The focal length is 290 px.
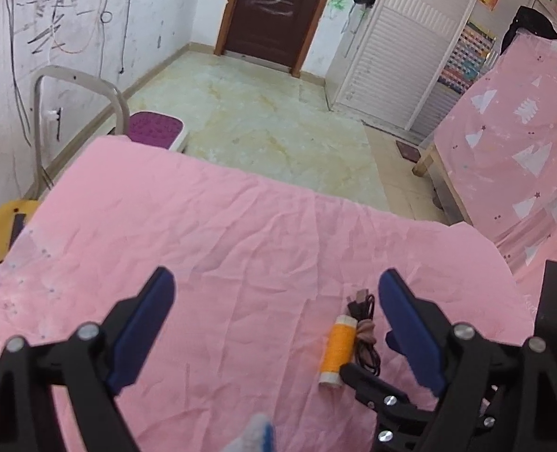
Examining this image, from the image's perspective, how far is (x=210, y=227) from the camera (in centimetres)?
24.1

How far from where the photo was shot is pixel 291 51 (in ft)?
8.211

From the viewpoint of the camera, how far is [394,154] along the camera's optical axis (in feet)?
7.122

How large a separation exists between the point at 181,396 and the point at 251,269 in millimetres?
114

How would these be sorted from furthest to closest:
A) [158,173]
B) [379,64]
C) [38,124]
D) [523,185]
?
[379,64], [523,185], [38,124], [158,173]

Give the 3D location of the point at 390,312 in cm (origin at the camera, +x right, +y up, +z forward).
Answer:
(4.3, -3.4, 10.1)

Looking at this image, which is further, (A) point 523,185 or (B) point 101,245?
(A) point 523,185

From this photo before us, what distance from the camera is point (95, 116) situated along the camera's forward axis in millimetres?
1262

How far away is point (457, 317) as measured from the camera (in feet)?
0.849

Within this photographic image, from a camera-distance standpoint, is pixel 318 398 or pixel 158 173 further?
pixel 158 173

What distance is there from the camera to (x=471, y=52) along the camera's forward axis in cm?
177.0

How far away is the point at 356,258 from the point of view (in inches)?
10.74

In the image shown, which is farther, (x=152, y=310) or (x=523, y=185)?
(x=523, y=185)

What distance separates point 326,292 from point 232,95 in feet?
6.900

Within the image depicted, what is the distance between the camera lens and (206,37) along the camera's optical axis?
93.46 inches

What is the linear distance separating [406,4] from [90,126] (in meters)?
2.319

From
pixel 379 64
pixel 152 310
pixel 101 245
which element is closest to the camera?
pixel 152 310

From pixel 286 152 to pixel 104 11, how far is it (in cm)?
132.6

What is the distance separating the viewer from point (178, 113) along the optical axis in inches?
65.63

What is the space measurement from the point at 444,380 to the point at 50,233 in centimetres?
26.1

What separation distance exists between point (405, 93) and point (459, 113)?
66.6 cm

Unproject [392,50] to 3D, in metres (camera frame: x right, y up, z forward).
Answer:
(0.929, 1.382, 1.873)

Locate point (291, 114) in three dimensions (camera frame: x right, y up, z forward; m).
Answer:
(0.099, 0.835, 2.066)
